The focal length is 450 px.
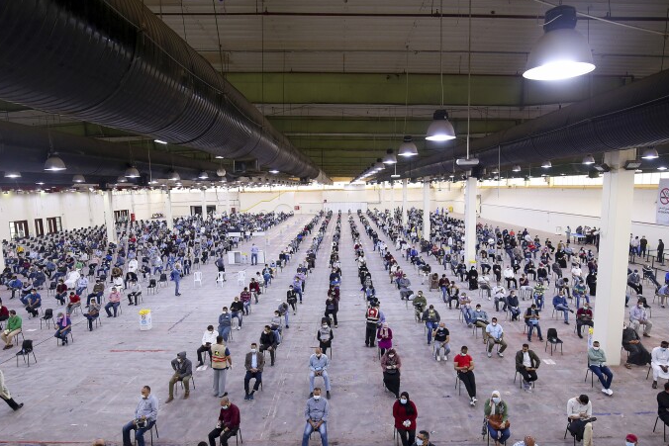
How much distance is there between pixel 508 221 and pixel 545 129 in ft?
159

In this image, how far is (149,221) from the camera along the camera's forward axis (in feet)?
221

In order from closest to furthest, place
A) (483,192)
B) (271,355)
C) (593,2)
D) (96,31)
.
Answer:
(96,31) → (593,2) → (271,355) → (483,192)

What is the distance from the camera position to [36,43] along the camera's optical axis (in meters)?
2.98

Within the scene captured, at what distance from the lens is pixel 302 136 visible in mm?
20469

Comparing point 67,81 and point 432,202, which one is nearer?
point 67,81

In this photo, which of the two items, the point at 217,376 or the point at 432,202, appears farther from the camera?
the point at 432,202

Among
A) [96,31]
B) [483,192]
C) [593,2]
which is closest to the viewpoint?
[96,31]

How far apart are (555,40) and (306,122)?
13657 millimetres

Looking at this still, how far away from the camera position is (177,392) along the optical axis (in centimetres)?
978

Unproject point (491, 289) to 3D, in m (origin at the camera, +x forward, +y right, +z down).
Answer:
(19.20, 6.74, 2.87)

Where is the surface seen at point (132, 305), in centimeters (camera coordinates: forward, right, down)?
(1819, -825, 337)

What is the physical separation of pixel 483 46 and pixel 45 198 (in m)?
49.6

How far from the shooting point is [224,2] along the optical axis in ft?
23.3

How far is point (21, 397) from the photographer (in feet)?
31.8

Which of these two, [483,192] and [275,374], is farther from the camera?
[483,192]

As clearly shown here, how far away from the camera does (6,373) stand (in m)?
11.1

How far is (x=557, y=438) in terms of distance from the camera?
7655mm

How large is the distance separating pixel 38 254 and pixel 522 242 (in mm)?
31557

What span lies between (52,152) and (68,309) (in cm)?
647

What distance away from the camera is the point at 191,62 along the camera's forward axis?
536cm

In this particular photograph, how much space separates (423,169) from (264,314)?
39.9ft

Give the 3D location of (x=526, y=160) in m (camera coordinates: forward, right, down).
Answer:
(12.01, 5.09, -1.63)
